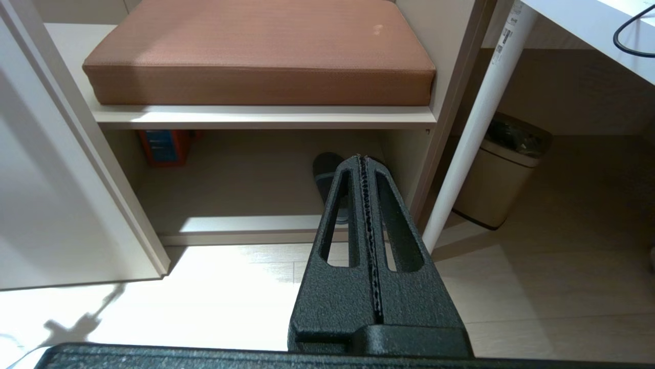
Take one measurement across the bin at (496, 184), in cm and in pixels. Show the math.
Actual size: about 32.4 cm
Edges: (479, 224), (525, 122)
Size in pixels = sqrt((525 - 479)^2 + (224 - 122)^2) = 112 px
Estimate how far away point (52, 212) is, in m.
0.656
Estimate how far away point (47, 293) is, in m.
0.819
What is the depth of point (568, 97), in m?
1.268
